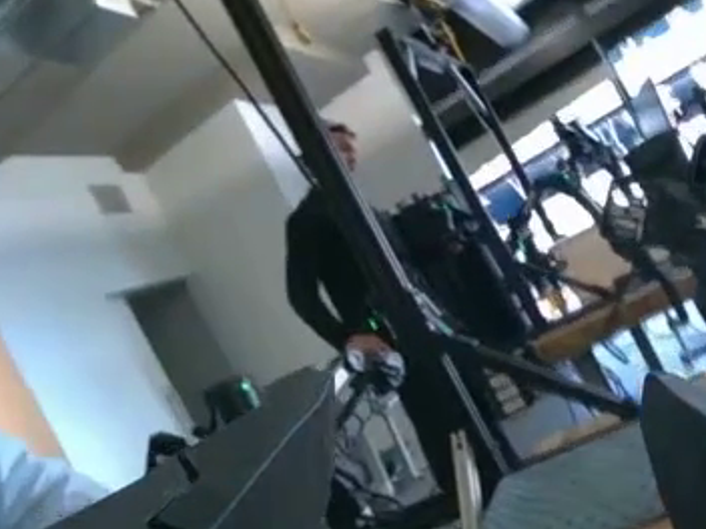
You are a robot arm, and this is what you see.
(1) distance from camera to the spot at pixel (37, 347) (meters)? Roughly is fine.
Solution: Approximately 4.06 m.
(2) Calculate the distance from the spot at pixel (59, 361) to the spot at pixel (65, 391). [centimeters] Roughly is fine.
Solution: Somewhere around 19 cm.
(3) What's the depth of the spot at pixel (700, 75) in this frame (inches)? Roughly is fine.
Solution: The depth is 174 in.
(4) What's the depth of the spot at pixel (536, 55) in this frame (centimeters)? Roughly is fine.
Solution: 485 cm, roughly.
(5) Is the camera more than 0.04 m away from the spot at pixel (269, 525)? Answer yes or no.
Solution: Yes
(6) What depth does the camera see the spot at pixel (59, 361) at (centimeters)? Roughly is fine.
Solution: Close to 412 cm.
